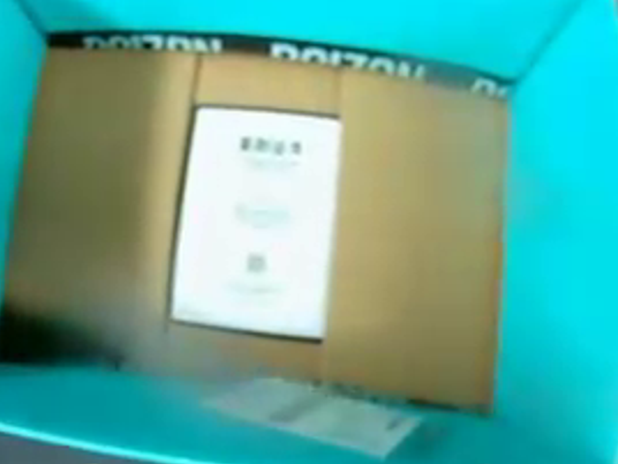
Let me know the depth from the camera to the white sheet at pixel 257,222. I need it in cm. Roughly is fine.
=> 35 cm
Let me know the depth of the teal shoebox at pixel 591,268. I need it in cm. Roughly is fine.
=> 24 cm
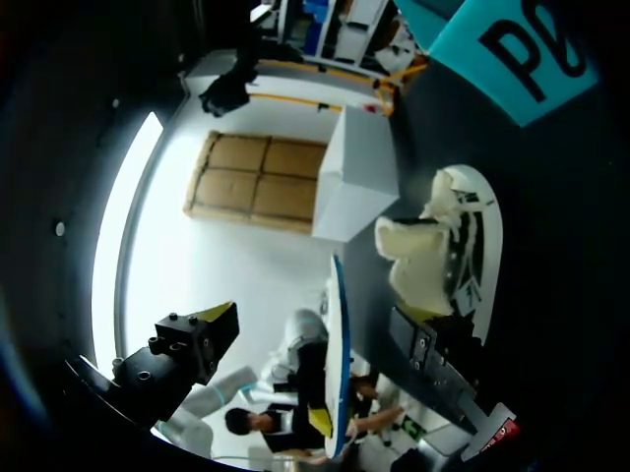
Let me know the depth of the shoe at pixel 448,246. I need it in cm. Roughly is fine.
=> 17 cm
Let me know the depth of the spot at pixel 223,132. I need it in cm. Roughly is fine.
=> 166 cm
